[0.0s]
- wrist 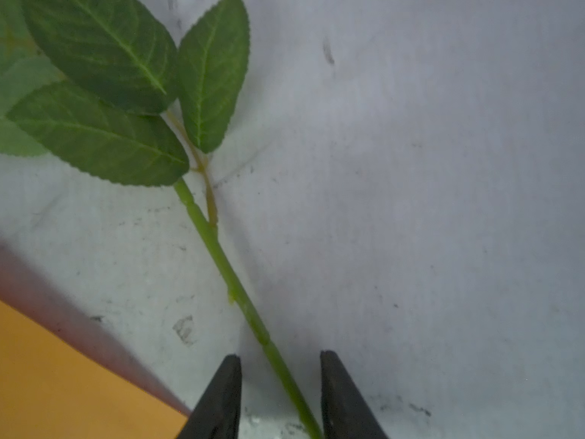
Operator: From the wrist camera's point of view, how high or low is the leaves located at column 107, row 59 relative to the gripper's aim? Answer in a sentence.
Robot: I'd say 9.4 cm up.
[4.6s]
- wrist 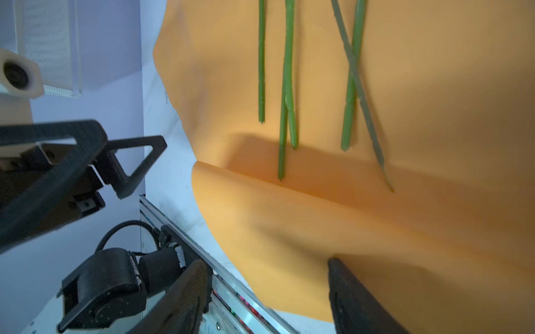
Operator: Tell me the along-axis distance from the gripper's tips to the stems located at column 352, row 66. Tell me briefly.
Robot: About 7.8 cm, forward only.
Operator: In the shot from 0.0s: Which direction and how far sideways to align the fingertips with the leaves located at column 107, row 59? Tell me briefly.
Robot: Just about 6.1 cm left.
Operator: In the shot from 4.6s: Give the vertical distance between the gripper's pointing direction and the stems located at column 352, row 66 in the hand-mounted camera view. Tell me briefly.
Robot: 8.4 cm up.
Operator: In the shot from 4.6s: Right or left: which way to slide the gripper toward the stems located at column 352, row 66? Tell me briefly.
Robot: Right.
